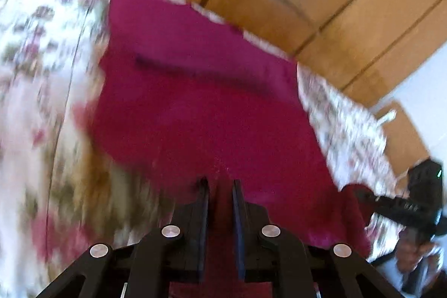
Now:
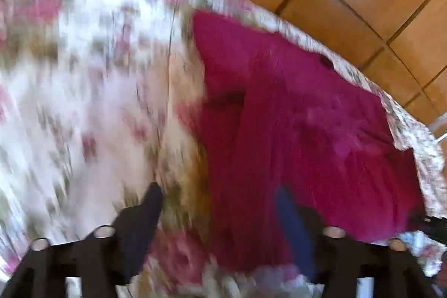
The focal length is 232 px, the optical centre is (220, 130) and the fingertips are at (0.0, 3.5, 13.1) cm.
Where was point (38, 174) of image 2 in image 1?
out of view
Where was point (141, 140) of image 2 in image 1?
[38, 143]
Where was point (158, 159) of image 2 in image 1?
[53, 160]
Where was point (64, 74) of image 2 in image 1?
out of view
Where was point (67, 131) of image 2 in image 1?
out of view
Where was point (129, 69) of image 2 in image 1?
[34, 74]
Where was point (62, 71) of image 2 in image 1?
out of view
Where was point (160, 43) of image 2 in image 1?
[68, 44]
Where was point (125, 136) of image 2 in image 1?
[25, 140]
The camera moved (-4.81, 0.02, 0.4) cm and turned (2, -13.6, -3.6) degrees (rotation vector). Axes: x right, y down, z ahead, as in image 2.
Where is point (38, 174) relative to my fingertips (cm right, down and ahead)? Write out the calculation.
In image 1: out of view, so can't triangulate
Estimated depth: about 11.8 cm
Right of the camera: about -12.1 cm
Down from the camera: about 2.9 cm
Offset = (right, down, depth) - fingertips = (-12.1, 2.9, 11.8) - (0.0, 3.5, 13.1) = (-12.1, -0.6, -1.3) cm
Between the fingers? no
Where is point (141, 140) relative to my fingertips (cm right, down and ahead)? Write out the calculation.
In image 1: (38, 143)
Lens distortion: too large to triangulate
Estimated depth: about 17.3 cm
Right of the camera: about -6.1 cm
Down from the camera: about 0.8 cm
Offset = (right, down, depth) - fingertips = (-6.1, 0.8, 17.3) - (0.0, 3.5, 13.1) = (-6.1, -2.7, 4.2) cm
Between the fingers? no
